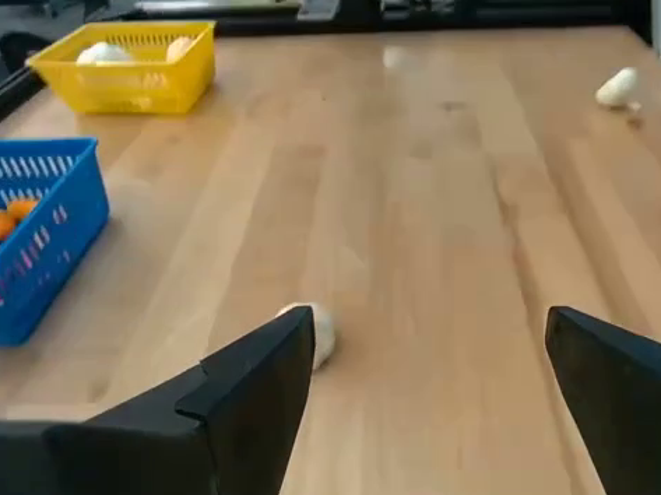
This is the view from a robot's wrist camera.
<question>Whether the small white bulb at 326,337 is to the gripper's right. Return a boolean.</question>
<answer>False</answer>
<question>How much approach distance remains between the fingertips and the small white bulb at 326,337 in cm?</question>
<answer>Approx. 12.4 centimetres</answer>
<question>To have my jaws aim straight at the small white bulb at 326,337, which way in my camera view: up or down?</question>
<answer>Down</answer>
